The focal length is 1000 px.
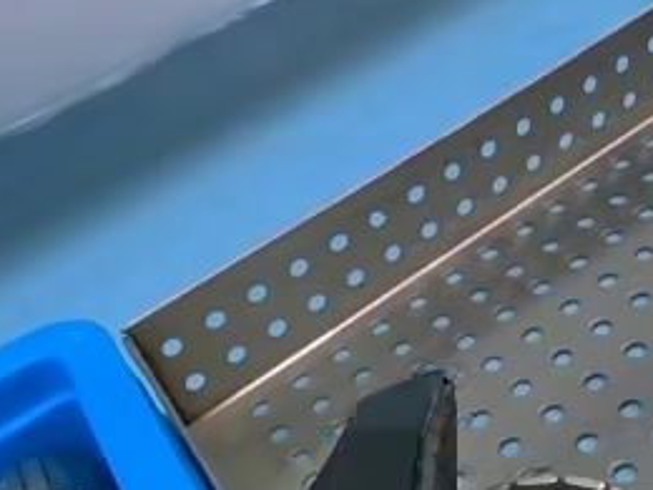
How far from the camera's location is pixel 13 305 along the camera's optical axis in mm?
414

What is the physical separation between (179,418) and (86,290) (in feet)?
0.361

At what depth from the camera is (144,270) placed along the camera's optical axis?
0.398 m

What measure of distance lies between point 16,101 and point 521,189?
0.358m

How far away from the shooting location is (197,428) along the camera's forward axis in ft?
1.018

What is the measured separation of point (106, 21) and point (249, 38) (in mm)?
98

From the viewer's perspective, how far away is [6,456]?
27.0 centimetres

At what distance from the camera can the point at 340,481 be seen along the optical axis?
8.0cm

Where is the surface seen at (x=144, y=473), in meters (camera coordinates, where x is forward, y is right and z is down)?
(0.213, -0.037, 0.048)

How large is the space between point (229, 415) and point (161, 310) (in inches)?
1.52

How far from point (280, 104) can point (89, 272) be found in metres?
0.120

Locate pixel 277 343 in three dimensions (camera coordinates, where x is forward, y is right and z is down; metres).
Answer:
(0.316, -0.014, 0.031)

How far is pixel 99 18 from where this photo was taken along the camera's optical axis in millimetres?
590

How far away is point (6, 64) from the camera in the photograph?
1.919 feet

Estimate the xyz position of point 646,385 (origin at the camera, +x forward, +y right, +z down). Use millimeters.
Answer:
(250, 84, 37)

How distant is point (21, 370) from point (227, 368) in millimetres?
65

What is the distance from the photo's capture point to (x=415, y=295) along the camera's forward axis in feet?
1.043

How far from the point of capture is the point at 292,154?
1.400 ft
